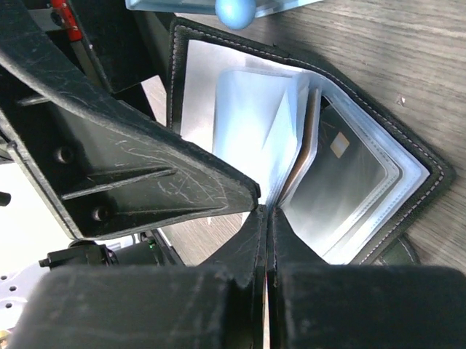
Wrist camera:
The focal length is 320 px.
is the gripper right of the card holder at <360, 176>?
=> No.
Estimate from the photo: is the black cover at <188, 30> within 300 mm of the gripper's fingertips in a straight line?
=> Yes.
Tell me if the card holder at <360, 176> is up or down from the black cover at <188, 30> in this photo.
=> Down.
